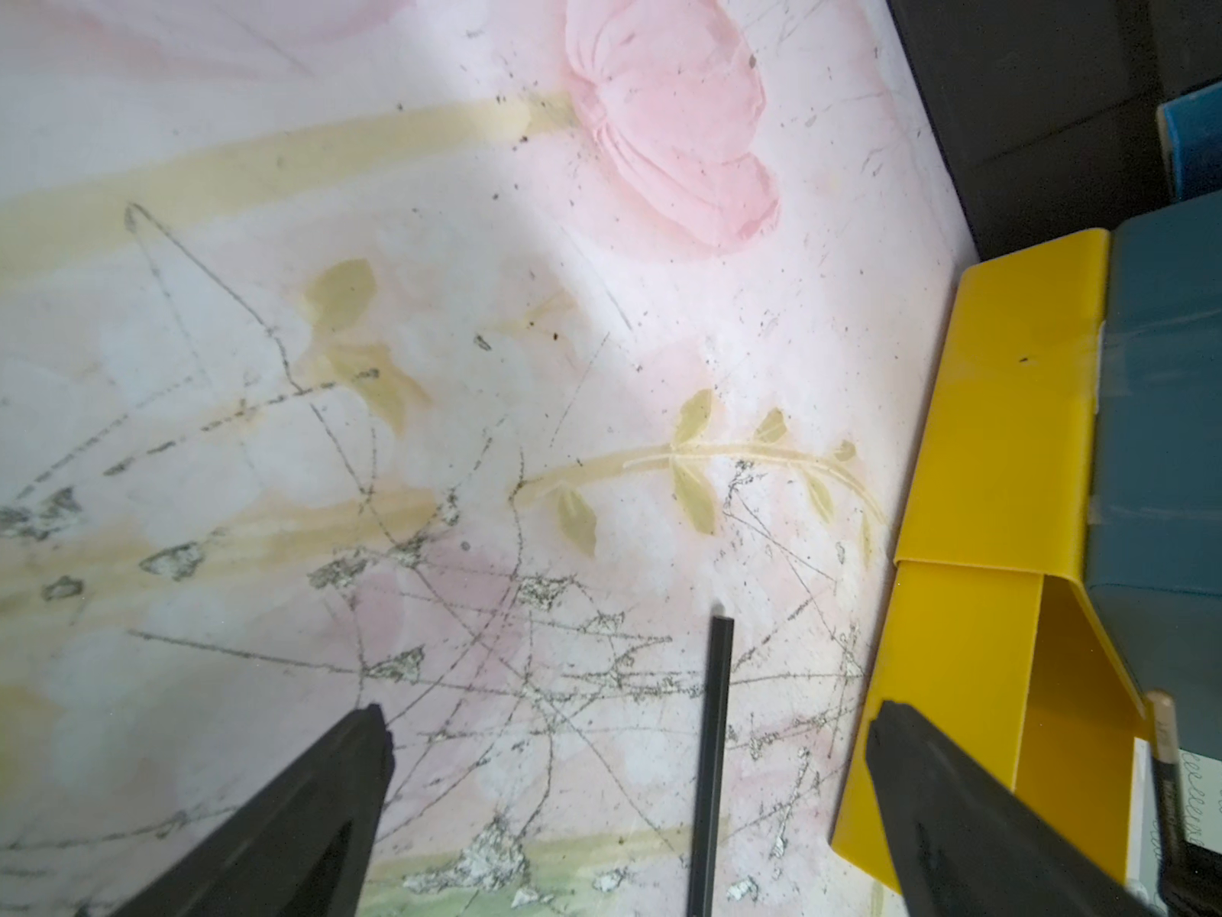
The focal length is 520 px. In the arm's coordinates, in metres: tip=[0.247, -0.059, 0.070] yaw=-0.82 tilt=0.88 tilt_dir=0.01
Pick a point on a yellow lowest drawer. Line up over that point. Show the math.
Yellow lowest drawer: at (1000, 657)
Going straight down, the gripper lands at: (503, 674)
Error right in the picture: about 0.187 m
Error up in the picture: about -0.015 m, ignoring height (the point only appears above the landing spot because of the viewpoint)
Picture right, in the arm's axes = (cos(yaw), sin(yaw)) = (cos(-0.82), sin(-0.82)) = (0.682, -0.731)
Picture up, in the arm's axes = (-sin(yaw), cos(yaw)) = (0.731, 0.682)
Move = error right * picture right + error up * picture up = 0.187 * (0.682, -0.731) + (-0.015) * (0.731, 0.682) = (0.117, -0.147) m
Target = tip + move = (0.247, -0.059) + (0.117, -0.147) = (0.364, -0.206) m
Length of the move = sqrt(0.117^2 + (-0.147)^2) = 0.188 m
Lined up before the move (within 0.02 m)? 0.188 >= 0.02, so no
